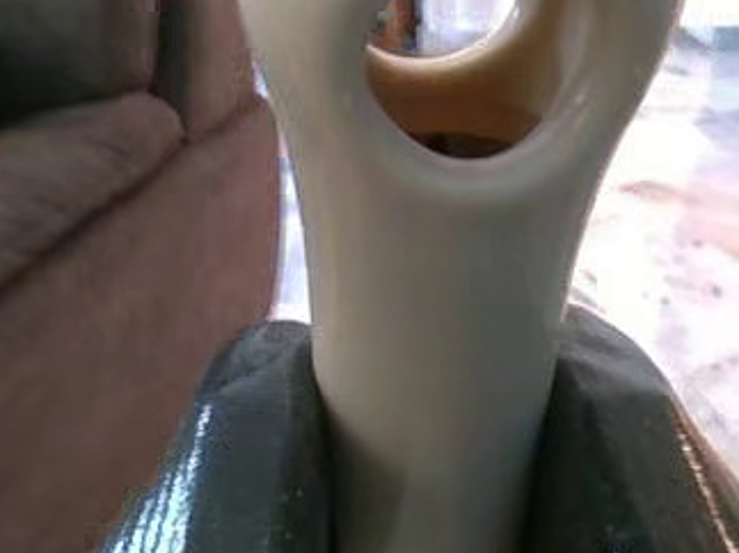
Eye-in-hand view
is the spot at pixel (353,273) more distant from the lens than the spot at pixel (92,170) no
How far are the spot at pixel (353,273) and the spot at pixel (12,270) from each other, in cm? 83.7
How distant is the spot at pixel (369,263) from the spot at pixel (513,295), in cm? 1.1
How far off is the spot at pixel (641,449) from the spot at pixel (92,170), in cm? 91.5
Compute the depth of the spot at pixel (273,490) in camera coordinates. I need it in cm. 6.5
Say which is more distant from the camera: the spot at pixel (12,270) or the spot at pixel (369,263). spot at pixel (12,270)
From the camera, how far is the spot at pixel (513,295), in cm? 6.9
From the camera, how far is the spot at pixel (641,449), in cm? 6.8
